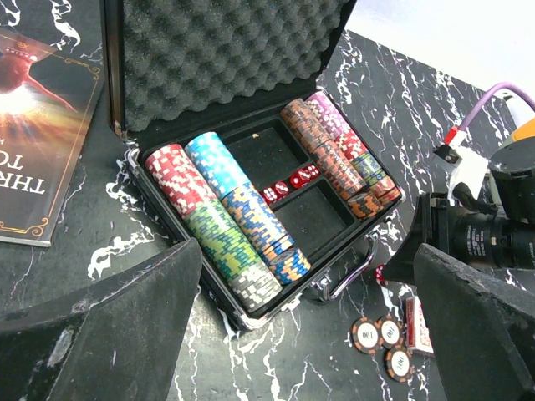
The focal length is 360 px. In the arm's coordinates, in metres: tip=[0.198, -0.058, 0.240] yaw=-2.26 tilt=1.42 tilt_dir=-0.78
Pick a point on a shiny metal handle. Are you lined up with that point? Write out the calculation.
Shiny metal handle: at (330, 294)
Spot straight below the gripper: (180, 332)
Gap right in the picture ≈ 0.156 m
Gap up in the picture ≈ 0.056 m
Picture right, in the arm's axes = (cos(yaw), sin(yaw)) = (cos(-2.26), sin(-2.26)) = (-0.636, -0.772)
Picture up, in the arm's axes = (-sin(yaw), cos(yaw)) = (0.772, -0.636)
Move = gap right * picture right + gap up * picture up = 0.156 * (-0.636, -0.772) + 0.056 * (0.772, -0.636) = (-0.056, -0.156) m
New position = tip + move = (0.198, -0.058) + (-0.056, -0.156) = (0.142, -0.214) m
Length of the move = sqrt((-0.056)^2 + (-0.156)^2) = 0.166 m
Lined up (within 0.02 m)? 0.166 >= 0.02, so no
